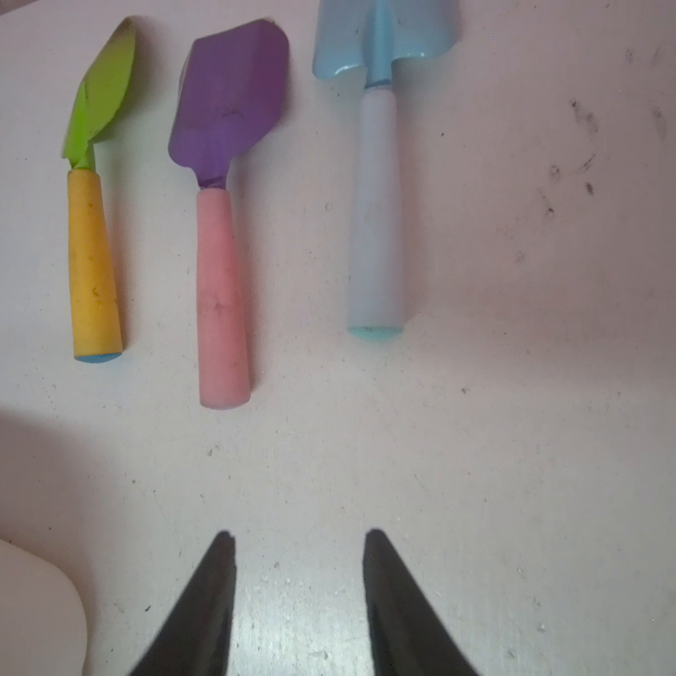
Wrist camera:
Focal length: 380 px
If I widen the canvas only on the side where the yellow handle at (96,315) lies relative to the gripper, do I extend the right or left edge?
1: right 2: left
2
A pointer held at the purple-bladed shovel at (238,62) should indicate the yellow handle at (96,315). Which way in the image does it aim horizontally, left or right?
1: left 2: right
1
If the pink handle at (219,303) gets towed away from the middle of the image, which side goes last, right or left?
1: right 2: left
1
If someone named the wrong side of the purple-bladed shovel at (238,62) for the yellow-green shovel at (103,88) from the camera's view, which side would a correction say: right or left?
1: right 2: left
2
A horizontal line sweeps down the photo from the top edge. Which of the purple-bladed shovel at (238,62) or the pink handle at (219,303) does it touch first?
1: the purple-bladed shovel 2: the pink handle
1
